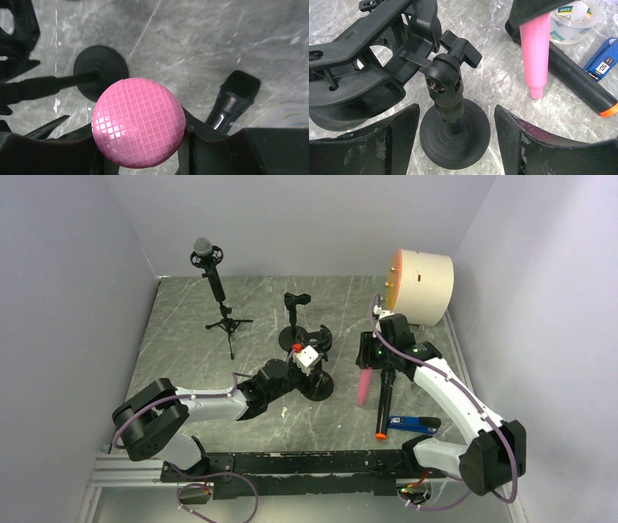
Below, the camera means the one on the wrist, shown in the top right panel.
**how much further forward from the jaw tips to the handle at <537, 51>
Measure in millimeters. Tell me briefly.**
Looks like 86mm.

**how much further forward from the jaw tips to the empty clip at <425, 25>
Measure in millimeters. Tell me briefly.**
Looks like 6mm.

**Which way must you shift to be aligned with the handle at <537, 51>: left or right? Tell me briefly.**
Hmm, right.

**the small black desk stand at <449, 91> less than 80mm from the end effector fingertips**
yes

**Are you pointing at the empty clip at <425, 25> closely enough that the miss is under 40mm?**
no

